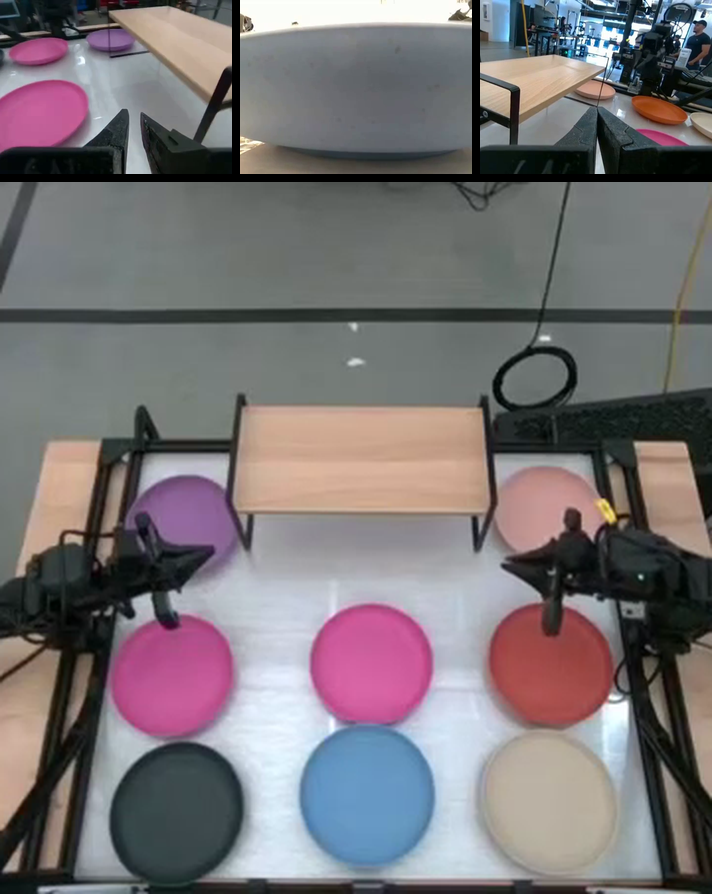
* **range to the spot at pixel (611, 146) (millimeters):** 69
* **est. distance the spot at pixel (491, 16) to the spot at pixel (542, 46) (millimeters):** 2633
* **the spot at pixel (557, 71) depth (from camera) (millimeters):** 369
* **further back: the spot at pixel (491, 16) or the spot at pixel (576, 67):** spot at pixel (491, 16)
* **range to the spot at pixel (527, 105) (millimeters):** 201
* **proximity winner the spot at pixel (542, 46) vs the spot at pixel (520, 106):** spot at pixel (520, 106)
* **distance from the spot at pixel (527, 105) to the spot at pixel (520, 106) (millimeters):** 8
